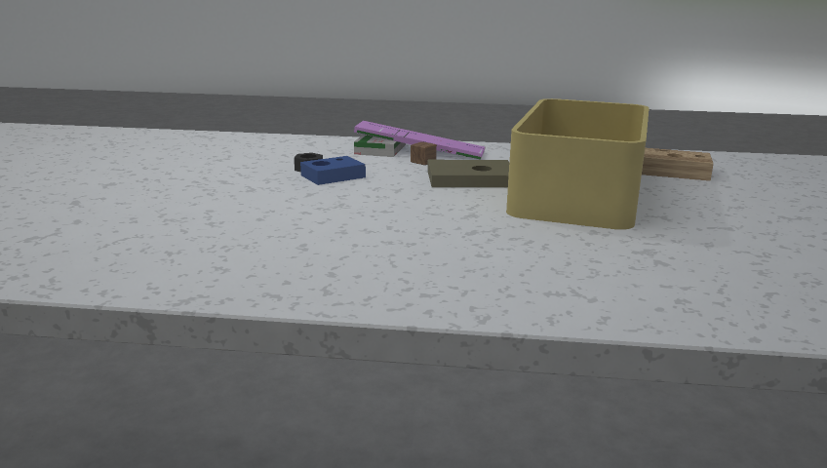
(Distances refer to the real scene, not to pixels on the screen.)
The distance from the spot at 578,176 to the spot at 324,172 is 11.7 inches.
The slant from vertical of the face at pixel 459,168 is 90°.
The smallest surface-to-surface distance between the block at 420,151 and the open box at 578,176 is 5.0 inches.
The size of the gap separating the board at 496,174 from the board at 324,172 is 3.0 inches.
